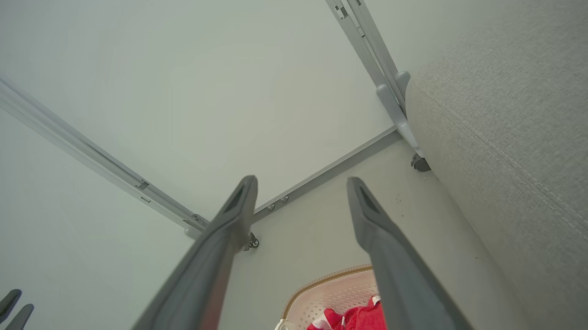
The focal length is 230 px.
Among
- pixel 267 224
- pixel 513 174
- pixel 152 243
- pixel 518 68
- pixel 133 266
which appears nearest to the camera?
pixel 513 174

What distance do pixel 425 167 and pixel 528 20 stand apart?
1.440ft

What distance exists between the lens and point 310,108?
76.5 centimetres

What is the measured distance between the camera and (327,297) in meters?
0.498

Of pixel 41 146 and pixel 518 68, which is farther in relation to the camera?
pixel 41 146

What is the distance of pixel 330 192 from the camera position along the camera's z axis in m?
0.898

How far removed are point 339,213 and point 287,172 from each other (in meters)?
0.267

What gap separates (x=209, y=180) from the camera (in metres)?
0.950

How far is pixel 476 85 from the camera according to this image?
0.293 metres

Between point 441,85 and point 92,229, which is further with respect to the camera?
point 92,229

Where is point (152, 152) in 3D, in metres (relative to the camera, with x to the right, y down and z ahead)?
(-0.548, -0.046, 0.878)

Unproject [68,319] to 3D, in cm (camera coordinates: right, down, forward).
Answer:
(-58.7, 40.7, 55.3)

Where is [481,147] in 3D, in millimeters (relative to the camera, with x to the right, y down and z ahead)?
(221, -20, 257)

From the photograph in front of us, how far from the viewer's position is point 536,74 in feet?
0.760

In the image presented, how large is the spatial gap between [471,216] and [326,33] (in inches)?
22.58

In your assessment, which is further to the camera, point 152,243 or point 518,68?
point 152,243

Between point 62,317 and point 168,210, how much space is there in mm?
449

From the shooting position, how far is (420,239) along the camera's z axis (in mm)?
550

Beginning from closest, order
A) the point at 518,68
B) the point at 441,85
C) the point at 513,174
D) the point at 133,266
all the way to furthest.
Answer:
the point at 513,174 < the point at 518,68 < the point at 441,85 < the point at 133,266

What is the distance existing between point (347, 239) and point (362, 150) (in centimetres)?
37.7

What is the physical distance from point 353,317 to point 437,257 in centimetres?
22.9

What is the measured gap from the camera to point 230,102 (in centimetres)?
76.0

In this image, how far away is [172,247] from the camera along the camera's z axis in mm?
875
